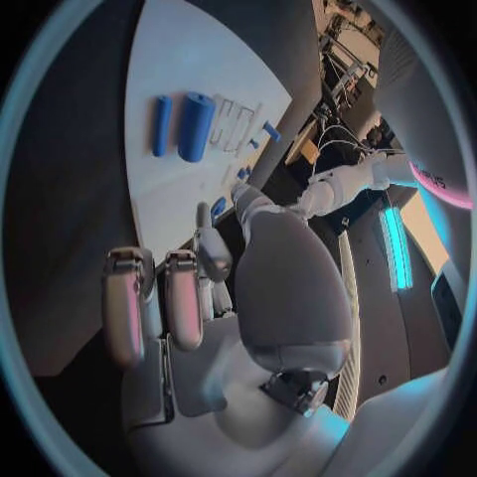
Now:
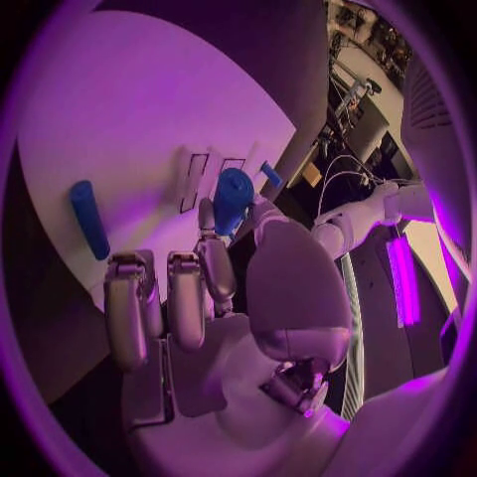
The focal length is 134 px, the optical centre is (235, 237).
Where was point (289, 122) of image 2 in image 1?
[286, 92]
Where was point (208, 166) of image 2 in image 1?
[232, 110]
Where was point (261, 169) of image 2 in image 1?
[264, 127]
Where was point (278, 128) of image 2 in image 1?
[277, 95]
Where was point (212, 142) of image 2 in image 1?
[233, 96]
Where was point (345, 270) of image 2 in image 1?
[342, 248]
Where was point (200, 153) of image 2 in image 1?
[228, 99]
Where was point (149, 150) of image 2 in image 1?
[200, 91]
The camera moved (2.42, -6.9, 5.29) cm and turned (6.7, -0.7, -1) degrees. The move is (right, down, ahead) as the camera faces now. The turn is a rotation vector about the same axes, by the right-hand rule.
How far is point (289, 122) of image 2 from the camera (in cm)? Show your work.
In image 1: (286, 92)
Lens distortion: too large to triangulate
Estimated depth ≈ 21.0 cm
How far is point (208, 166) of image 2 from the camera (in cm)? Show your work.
In image 1: (232, 110)
Lens distortion: too large to triangulate
Estimated depth ≈ 11.6 cm
